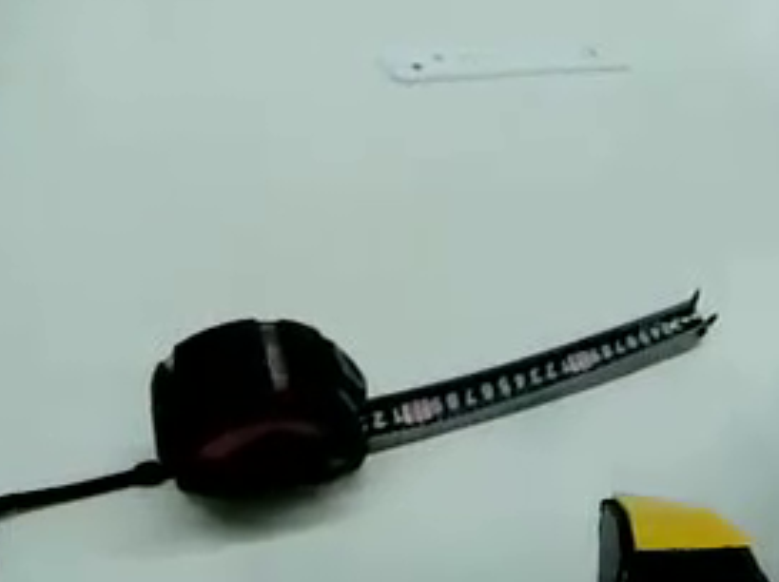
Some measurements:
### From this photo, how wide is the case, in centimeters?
Approximately 8.6 cm.

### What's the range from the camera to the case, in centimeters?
That's 20.9 cm.

